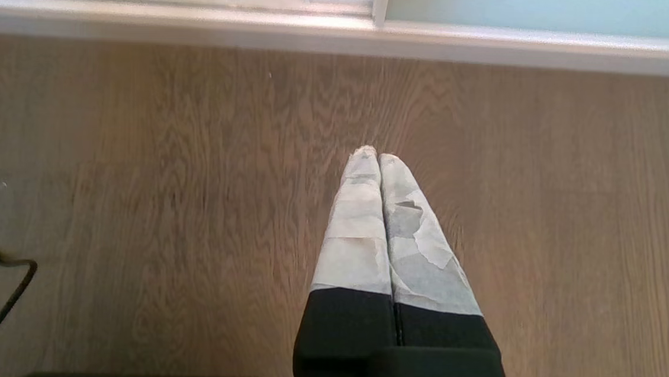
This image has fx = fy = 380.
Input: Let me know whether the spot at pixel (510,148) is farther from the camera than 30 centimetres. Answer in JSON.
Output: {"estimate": true}
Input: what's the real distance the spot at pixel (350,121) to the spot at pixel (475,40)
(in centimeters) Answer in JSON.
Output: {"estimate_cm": 23.9}
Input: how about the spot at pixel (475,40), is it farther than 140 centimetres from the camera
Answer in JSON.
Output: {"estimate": false}
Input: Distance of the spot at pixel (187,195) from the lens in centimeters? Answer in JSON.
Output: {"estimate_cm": 63.1}
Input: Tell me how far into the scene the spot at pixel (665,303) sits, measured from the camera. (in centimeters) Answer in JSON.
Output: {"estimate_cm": 61.4}
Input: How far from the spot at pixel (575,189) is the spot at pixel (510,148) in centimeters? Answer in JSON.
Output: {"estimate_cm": 12.9}
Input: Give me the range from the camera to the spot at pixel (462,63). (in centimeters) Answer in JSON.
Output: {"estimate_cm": 66.0}
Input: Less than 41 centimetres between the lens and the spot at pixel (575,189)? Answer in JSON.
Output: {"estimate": false}
